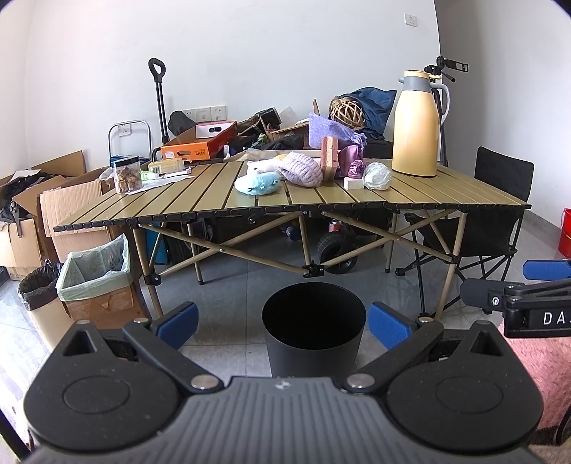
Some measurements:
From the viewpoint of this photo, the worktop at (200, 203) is 0.491 m away.
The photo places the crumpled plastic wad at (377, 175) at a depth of 0.512 m.
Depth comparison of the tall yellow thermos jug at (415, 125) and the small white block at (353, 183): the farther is the tall yellow thermos jug.
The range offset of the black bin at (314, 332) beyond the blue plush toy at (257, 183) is 0.174 m.
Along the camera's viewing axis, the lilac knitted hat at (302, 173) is 0.530 m out.
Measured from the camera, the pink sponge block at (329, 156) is 0.524 m away.
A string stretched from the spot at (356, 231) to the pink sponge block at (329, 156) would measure 0.684 m.
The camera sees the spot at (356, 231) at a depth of 1.153 m.
